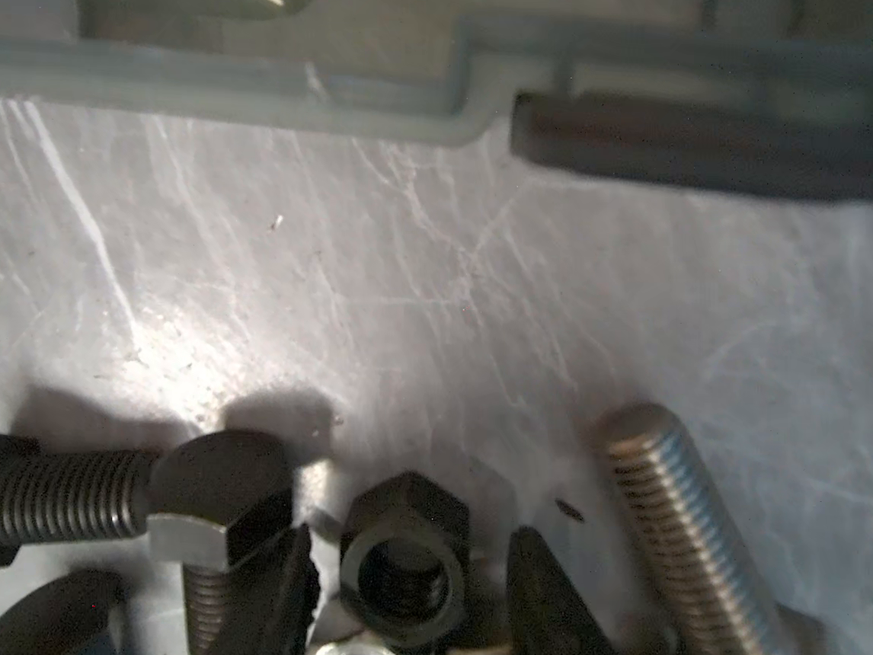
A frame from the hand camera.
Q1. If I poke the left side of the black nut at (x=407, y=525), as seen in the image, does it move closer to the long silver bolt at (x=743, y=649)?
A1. yes

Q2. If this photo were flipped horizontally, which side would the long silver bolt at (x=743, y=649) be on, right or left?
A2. left

